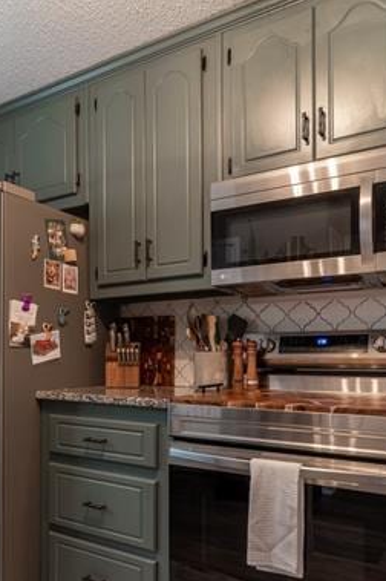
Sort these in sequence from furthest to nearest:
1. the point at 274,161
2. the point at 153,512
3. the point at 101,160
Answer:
the point at 101,160 > the point at 274,161 > the point at 153,512

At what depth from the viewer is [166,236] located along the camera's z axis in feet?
7.30

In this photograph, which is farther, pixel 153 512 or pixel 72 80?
pixel 72 80

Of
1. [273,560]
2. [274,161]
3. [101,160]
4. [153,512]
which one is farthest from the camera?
[101,160]

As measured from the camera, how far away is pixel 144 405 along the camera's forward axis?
1761 mm

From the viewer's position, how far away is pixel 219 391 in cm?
204

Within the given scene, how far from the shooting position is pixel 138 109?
7.73ft

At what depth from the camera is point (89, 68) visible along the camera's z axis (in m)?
2.48

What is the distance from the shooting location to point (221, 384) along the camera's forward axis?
84.8 inches

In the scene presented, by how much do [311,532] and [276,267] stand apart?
0.94 metres

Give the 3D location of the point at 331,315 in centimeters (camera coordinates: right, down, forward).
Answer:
(58, 11, 213)

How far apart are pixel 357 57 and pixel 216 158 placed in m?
0.60

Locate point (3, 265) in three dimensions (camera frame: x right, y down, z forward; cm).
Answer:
(-76, -10, 192)

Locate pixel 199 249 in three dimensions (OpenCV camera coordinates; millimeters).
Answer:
(25, -169, 2140)

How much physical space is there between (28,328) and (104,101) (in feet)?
3.86

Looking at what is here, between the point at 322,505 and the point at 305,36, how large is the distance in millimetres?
1685

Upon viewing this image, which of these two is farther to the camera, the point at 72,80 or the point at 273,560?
the point at 72,80

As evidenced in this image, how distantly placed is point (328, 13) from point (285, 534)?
6.01 ft

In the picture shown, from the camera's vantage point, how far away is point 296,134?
6.51ft

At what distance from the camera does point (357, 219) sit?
1760 mm

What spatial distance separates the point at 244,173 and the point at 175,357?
3.09 feet

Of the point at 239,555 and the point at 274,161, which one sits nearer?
the point at 239,555

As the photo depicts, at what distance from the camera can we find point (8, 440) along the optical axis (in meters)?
1.87
